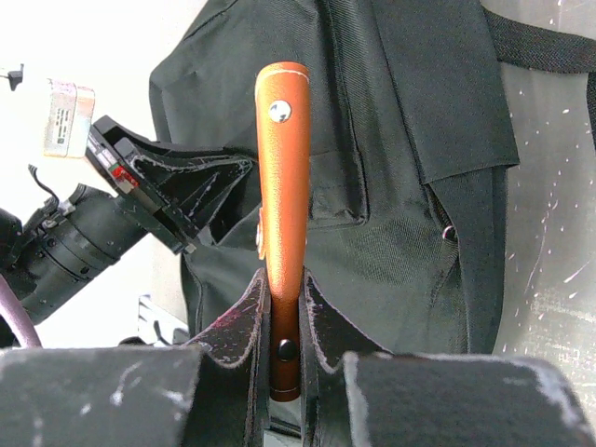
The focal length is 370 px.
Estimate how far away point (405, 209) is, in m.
0.231
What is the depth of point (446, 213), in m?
0.201
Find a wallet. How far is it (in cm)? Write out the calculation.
Location: (284, 158)
Edges: (281, 61), (290, 400)
Size in the image = √((290 - 281)² + (400 - 61)²) = 339 px
Physical size ≈ 10.7 cm
Depth = focal length × physical size / size in the image = 370 × 10.7 / 339 = 11.7 cm
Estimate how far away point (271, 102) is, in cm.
11.2
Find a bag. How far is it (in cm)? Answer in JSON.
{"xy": [410, 205], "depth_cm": 22.7}
